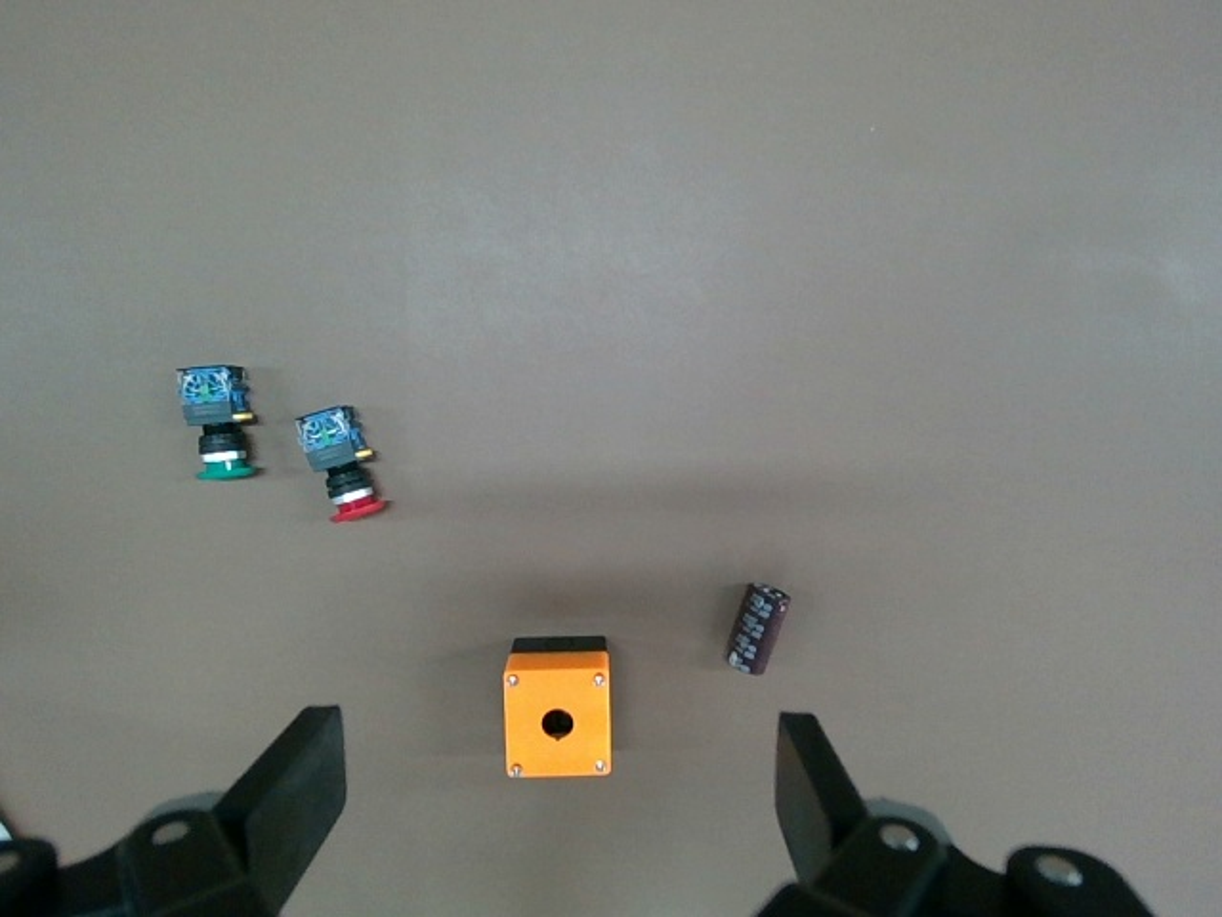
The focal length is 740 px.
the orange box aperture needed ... 0.072 metres.
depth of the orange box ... 0.502 metres.
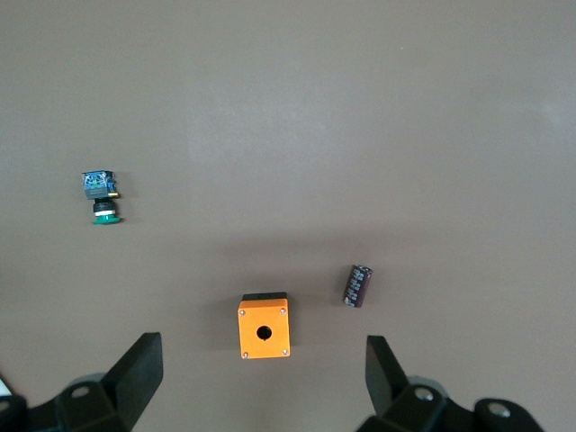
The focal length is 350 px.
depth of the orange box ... 0.504 metres.
